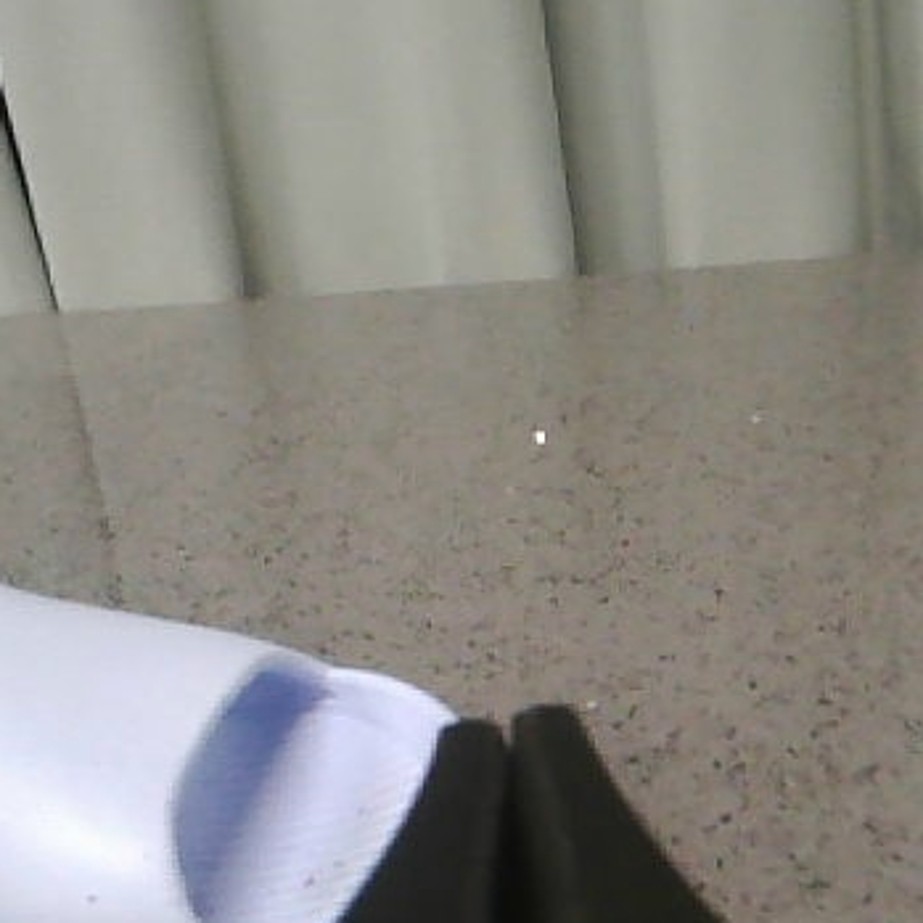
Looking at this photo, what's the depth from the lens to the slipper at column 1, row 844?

199 mm

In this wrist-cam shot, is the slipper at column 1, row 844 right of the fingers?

No

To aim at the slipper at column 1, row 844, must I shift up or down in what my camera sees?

Down

